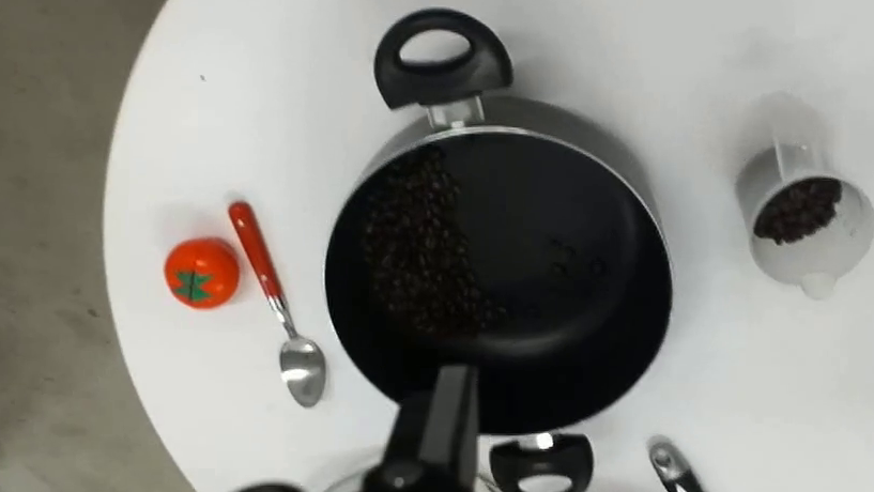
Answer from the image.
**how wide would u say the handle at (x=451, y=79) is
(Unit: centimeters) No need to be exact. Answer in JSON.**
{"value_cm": 5}

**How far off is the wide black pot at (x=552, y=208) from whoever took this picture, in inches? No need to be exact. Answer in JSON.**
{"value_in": 25}

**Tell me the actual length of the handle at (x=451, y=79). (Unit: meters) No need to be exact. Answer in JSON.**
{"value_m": 0.08}

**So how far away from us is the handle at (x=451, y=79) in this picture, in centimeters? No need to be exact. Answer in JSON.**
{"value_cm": 48}

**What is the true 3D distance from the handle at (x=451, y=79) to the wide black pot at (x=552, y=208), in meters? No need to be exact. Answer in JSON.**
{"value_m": 0.18}

